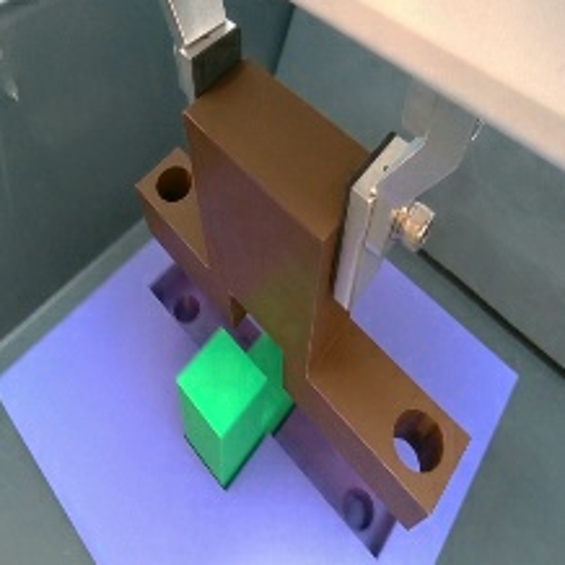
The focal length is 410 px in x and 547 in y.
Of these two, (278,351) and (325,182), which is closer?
(325,182)

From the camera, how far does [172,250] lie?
0.733 ft

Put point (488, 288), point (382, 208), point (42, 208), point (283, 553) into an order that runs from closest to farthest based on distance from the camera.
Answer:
1. point (382, 208)
2. point (283, 553)
3. point (42, 208)
4. point (488, 288)

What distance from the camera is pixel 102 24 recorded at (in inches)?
11.04

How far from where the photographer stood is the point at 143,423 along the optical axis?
0.223 m

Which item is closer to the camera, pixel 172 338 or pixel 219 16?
pixel 219 16

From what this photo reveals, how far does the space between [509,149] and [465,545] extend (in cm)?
22.9

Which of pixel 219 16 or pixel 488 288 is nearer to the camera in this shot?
pixel 219 16

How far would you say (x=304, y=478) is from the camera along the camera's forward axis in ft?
0.723

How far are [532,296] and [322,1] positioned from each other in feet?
1.054

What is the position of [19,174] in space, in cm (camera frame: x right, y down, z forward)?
(-18.2, -5.6, 26.9)

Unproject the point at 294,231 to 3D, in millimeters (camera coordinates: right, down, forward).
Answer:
(3, -11, 120)

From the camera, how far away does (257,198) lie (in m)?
0.125

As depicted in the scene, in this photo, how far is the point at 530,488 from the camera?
0.288 metres

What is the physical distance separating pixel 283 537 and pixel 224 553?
0.031 meters

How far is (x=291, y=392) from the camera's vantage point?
194 mm

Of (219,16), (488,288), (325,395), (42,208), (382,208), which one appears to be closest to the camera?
(382,208)

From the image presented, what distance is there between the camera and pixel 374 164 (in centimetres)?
10.9

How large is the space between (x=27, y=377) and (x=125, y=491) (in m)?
0.082

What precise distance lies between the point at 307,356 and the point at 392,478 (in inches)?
1.93

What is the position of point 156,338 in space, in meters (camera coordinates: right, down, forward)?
(-0.079, 0.026, 0.248)

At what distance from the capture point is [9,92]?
0.250 meters

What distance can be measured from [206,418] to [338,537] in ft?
0.295
